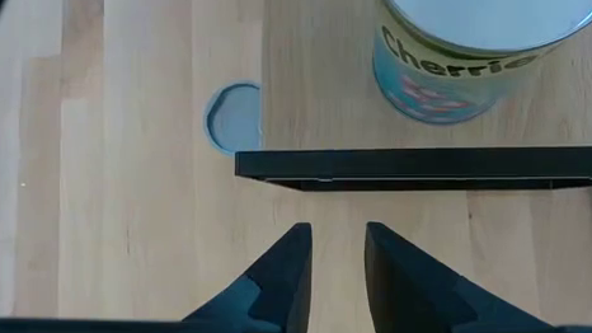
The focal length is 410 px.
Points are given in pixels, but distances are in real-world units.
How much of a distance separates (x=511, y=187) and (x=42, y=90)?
45.2 centimetres

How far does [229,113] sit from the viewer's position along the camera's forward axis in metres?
0.349

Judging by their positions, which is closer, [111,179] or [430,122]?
[430,122]

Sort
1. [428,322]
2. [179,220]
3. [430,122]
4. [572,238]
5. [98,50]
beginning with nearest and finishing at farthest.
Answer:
1. [428,322]
2. [430,122]
3. [572,238]
4. [179,220]
5. [98,50]

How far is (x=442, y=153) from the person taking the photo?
0.171 m

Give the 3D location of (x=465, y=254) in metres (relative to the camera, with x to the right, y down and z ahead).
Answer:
(0.137, 0.072, 0.332)

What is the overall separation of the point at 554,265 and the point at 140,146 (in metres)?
0.372

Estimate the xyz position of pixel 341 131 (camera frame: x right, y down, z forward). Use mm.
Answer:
(23, -18, 208)

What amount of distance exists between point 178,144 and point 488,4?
0.318 meters

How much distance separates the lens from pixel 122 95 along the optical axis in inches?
15.85

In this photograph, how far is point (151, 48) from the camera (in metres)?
0.403

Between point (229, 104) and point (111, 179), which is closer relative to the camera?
point (229, 104)

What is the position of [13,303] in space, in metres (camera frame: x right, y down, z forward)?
(-0.277, 0.134, 0.399)

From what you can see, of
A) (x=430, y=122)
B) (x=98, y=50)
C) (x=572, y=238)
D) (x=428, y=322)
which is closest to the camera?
(x=428, y=322)

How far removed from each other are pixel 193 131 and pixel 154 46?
9.7 centimetres

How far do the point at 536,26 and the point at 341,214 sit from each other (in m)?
0.255

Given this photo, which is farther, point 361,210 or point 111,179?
point 111,179

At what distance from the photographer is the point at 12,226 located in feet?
1.342

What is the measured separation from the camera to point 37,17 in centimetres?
43.1

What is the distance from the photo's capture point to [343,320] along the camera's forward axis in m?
0.343

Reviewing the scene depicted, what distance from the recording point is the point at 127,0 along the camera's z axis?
0.414m

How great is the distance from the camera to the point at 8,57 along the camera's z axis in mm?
432

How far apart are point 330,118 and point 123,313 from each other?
0.956 feet
